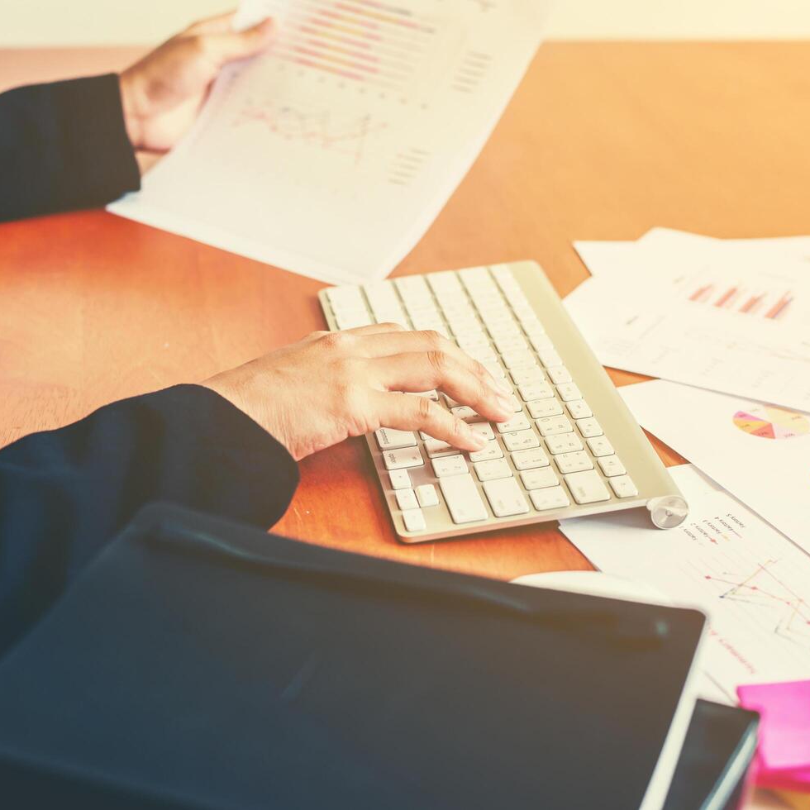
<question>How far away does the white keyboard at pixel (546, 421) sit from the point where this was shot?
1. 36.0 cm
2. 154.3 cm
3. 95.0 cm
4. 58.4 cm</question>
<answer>3.</answer>
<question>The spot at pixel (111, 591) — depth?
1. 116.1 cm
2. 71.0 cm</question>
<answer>2.</answer>
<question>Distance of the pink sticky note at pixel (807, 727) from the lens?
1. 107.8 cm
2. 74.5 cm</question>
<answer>2.</answer>
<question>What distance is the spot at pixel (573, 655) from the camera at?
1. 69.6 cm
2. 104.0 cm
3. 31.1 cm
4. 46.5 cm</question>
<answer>1.</answer>
